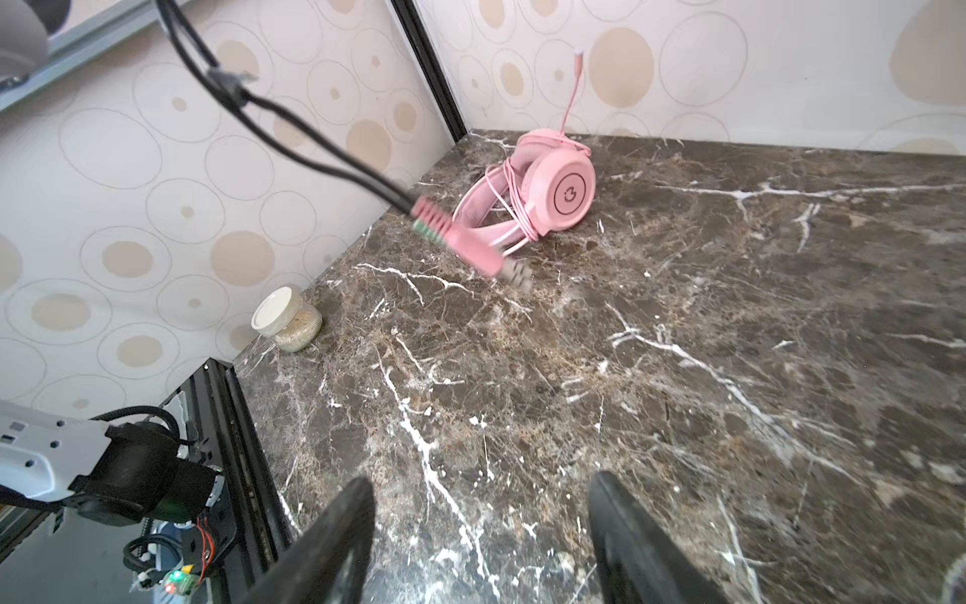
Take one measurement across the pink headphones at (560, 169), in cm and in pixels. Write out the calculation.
True size ≈ 13.4 cm
Endpoints: (520, 137), (593, 195)
Apparent size = √((593 - 520)² + (195 - 137)²) = 93 px
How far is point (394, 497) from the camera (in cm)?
35.8
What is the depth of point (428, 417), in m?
0.398
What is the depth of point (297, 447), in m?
0.453
